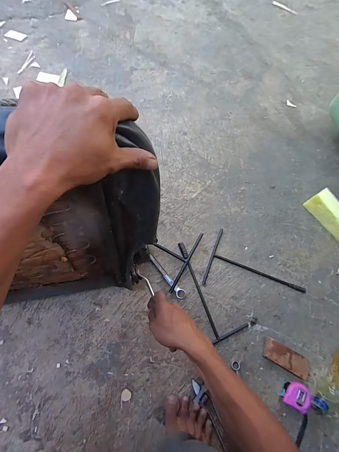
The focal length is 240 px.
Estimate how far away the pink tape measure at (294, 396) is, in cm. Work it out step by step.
Edges: (282, 388), (311, 405)
Real size across the line of sight ≈ 8.1 cm
Size in pixels = sqrt((311 - 282)^2 + (405 - 388)^2) = 34 px
Depth = focal length * real size / size in pixels = 240 * 8.1 / 34 = 57.2 cm
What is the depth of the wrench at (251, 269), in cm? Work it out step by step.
Edges: (202, 281), (306, 289)
Real size across the line of sight ≈ 30.5 cm
Size in pixels = sqrt((306 - 202)^2 + (289 - 281)^2) = 104 px
Depth = focal length * real size / size in pixels = 240 * 30.5 / 104 = 70.4 cm
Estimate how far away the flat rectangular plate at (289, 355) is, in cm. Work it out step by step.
Edges: (263, 344), (309, 372)
Real size across the line of sight ≈ 13.9 cm
Size in pixels = sqrt((309 - 263)^2 + (372 - 344)^2) = 54 px
Depth = focal length * real size / size in pixels = 240 * 13.9 / 54 = 61.8 cm
